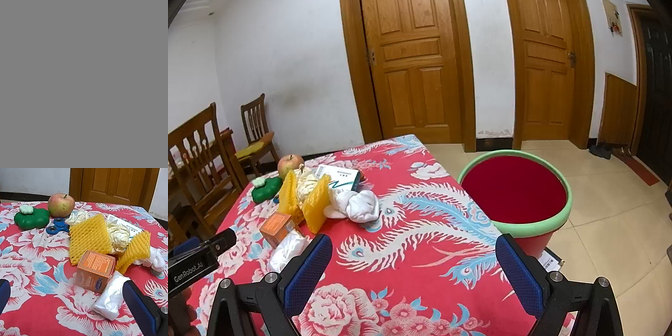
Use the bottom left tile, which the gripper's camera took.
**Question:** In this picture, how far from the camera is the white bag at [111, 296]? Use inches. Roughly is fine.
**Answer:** 7 inches.

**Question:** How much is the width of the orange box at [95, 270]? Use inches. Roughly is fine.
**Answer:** 2 inches.

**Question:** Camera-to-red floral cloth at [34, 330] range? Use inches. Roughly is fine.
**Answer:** 6 inches.

